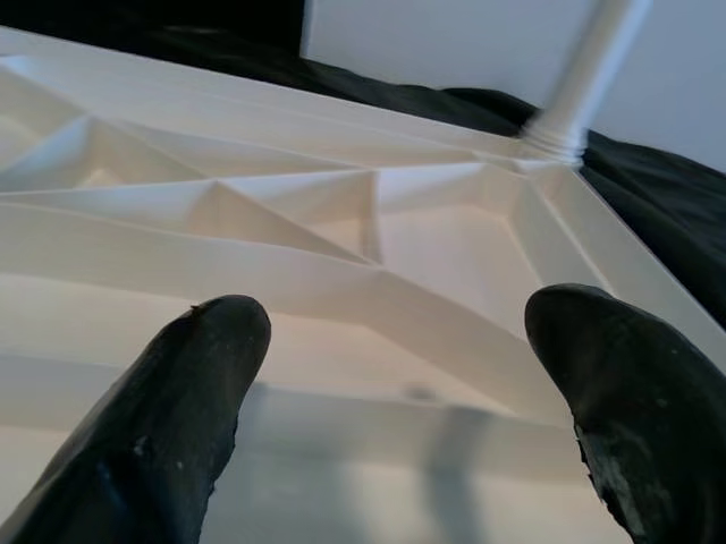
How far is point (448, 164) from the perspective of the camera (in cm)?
28.8

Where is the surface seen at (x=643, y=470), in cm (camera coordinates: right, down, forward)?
(4.0, 2.9, 6.6)

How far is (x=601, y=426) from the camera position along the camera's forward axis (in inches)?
2.94

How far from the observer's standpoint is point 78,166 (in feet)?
0.766

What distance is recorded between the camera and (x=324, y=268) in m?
0.187

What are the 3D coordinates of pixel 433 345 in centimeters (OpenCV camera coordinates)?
(2.9, 3.3, 19.2)

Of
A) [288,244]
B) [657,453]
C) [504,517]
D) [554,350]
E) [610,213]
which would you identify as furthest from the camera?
[610,213]

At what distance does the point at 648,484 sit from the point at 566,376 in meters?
0.025

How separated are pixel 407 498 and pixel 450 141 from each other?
10.39 inches

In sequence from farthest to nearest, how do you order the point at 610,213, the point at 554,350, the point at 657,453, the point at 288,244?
the point at 610,213
the point at 288,244
the point at 554,350
the point at 657,453

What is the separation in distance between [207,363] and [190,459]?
1.4 centimetres

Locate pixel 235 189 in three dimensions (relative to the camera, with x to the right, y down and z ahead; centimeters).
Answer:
(-5.8, -3.4, 20.5)

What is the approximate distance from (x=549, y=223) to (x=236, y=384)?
254 mm

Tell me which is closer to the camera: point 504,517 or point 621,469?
point 621,469

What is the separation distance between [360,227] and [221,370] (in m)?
0.183

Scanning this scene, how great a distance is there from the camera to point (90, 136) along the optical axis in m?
0.237

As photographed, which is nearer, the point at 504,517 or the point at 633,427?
the point at 633,427

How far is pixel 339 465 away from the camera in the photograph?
0.468 feet

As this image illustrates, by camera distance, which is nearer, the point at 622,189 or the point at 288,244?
the point at 288,244

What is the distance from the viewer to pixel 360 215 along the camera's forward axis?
0.261 meters

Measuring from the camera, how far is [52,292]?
0.562ft

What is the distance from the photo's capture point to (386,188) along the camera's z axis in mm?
268

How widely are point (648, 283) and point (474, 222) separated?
0.346ft
